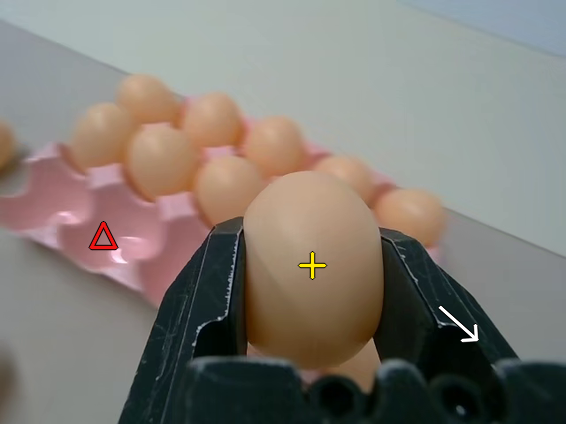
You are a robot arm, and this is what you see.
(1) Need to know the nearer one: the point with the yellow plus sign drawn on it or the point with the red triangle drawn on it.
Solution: the point with the yellow plus sign drawn on it
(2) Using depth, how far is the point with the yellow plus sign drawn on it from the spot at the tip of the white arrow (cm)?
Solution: ~3.3 centimetres
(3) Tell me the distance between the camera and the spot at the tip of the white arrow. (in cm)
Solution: ~6.1 centimetres
